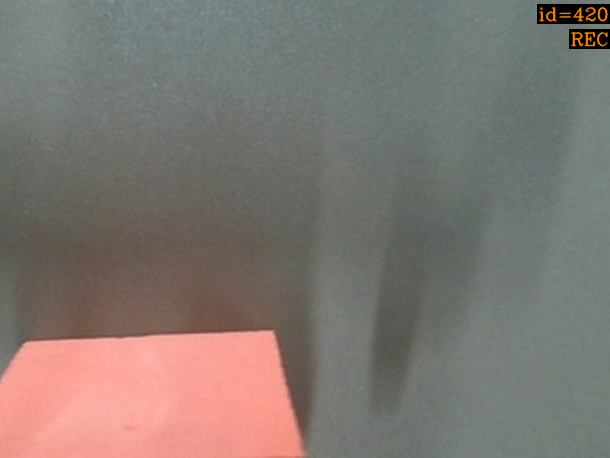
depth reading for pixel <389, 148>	164 mm
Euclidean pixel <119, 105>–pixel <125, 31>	17 mm
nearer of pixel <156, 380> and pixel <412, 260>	pixel <156, 380>
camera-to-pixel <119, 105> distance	155 mm
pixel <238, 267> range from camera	166 mm
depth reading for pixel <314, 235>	167 mm
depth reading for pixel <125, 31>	152 mm
